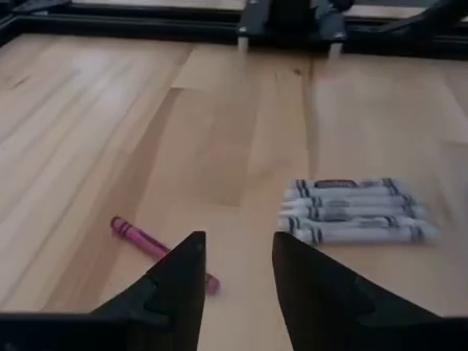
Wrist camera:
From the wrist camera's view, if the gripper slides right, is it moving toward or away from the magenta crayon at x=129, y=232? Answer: away from
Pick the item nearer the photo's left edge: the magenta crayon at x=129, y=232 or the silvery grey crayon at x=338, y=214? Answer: the magenta crayon
